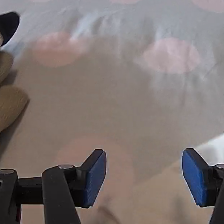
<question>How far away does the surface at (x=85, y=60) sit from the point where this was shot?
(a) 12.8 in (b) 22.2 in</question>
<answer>a</answer>
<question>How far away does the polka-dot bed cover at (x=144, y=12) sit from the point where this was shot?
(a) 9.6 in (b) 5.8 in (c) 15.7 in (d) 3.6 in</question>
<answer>c</answer>
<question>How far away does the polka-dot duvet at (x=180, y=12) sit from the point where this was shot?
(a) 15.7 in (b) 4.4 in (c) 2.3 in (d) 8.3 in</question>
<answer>a</answer>
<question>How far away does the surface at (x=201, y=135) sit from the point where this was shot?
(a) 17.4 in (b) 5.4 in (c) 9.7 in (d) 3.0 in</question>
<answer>c</answer>
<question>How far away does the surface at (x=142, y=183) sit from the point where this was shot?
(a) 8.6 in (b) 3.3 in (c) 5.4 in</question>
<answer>a</answer>
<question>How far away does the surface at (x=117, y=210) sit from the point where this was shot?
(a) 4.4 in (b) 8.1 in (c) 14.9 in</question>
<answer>b</answer>
